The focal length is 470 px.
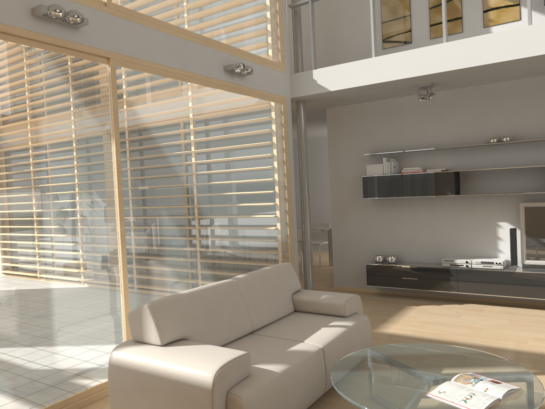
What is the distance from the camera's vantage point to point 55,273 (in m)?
3.37

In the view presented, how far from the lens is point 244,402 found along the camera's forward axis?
261cm

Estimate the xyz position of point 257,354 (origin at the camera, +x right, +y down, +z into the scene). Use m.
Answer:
(-0.10, 1.02, 3.20)

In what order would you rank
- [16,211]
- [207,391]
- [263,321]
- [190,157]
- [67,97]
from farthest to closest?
[190,157]
[263,321]
[67,97]
[16,211]
[207,391]

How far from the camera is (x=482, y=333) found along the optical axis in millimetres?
4714

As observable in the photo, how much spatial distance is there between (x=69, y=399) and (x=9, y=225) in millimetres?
1347

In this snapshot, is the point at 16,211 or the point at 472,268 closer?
the point at 16,211

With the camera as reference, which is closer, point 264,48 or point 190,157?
point 190,157

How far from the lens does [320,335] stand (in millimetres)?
3565

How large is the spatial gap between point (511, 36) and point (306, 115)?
3.48m

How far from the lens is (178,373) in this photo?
2719mm

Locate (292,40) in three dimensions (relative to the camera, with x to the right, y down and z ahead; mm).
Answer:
(308, -2522, 7272)

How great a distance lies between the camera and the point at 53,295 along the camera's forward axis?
3.35 meters

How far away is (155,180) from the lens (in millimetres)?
4131

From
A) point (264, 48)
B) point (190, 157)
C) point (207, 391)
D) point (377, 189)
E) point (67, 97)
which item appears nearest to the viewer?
point (207, 391)

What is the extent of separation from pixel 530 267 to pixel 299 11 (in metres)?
4.29

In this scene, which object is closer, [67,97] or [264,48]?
[67,97]

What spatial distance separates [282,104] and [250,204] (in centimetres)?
144

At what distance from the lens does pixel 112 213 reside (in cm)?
378

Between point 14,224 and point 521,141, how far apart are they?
206 inches

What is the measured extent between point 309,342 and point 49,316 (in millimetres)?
1854

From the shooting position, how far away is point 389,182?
245 inches

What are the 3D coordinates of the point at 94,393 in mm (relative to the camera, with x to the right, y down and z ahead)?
(-1360, 1441, 3604)
